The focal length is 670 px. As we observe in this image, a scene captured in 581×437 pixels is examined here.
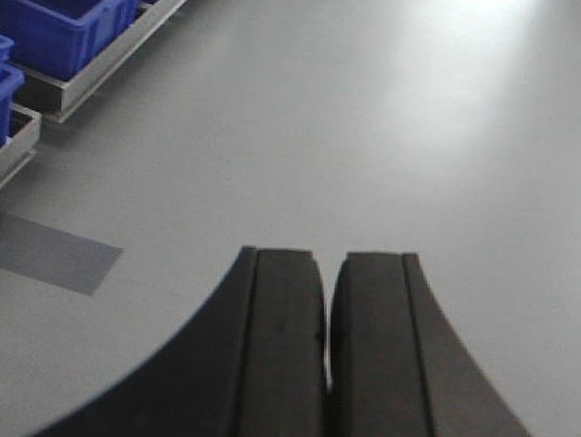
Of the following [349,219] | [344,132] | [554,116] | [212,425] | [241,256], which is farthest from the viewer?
[554,116]

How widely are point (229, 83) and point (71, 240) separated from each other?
76.8 cm

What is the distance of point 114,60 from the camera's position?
1720mm

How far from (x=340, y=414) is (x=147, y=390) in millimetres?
23

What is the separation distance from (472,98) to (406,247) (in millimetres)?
787

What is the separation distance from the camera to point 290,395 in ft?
0.284

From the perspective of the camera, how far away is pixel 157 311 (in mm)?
1349

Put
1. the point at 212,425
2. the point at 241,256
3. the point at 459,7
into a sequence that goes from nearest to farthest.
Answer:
the point at 212,425 → the point at 241,256 → the point at 459,7

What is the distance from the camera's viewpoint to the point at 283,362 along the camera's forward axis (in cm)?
9.2

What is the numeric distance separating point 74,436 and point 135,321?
4.231ft

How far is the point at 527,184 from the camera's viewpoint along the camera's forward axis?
182.3 centimetres

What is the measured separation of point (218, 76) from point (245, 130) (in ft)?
0.935

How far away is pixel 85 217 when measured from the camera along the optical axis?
1516 mm

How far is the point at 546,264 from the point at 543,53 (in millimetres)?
1176

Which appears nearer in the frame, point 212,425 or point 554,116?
point 212,425

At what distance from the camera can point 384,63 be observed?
2242 mm

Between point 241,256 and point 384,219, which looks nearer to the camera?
point 241,256

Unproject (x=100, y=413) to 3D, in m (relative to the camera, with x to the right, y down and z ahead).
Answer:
(-0.021, 0.021, 0.078)

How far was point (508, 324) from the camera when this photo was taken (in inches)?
56.71

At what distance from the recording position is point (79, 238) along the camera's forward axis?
1.464m

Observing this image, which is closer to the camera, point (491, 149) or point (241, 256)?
point (241, 256)

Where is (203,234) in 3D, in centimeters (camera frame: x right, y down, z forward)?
(-19.4, 3.6, 151.8)

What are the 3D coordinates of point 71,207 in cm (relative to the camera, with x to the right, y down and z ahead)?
(-49.0, -2.6, 152.9)
